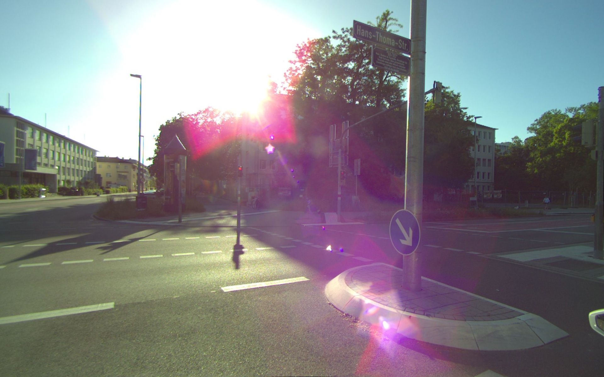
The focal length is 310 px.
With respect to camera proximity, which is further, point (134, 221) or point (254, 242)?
point (134, 221)

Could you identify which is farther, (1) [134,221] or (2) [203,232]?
(1) [134,221]

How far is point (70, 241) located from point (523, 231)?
15.5m

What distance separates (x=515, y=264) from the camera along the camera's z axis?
6.44 metres

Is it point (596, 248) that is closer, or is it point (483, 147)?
point (596, 248)

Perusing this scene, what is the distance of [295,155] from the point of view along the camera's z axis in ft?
94.7

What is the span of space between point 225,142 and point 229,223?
194ft

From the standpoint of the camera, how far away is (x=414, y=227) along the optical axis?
13.1 feet

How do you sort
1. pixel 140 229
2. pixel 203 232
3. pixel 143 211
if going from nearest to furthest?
pixel 203 232, pixel 140 229, pixel 143 211

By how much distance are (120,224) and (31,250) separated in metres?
7.98

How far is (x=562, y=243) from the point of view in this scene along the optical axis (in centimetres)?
891

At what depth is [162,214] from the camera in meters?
20.0

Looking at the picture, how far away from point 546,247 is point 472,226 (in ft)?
19.4

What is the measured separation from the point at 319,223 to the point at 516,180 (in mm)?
72534

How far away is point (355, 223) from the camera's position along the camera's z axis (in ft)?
55.6

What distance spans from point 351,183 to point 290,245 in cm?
1884

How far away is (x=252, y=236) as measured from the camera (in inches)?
426

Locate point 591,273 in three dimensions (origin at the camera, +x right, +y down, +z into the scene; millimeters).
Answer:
(5342, 1474, 5759)

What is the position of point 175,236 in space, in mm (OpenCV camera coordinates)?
(-4503, 1528, 10827)

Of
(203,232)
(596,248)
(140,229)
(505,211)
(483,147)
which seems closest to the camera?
(596,248)

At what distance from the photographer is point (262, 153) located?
56.7m

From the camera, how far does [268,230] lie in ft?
42.0

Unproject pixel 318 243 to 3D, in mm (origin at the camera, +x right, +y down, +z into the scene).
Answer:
(430, 1515, 9167)
